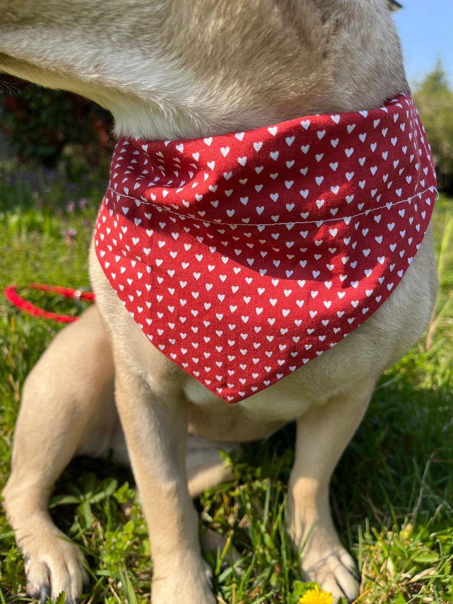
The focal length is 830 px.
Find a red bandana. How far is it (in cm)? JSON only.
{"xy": [264, 238], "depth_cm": 48.4}
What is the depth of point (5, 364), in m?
0.709
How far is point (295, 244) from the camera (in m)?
0.484
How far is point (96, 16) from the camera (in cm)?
43.5
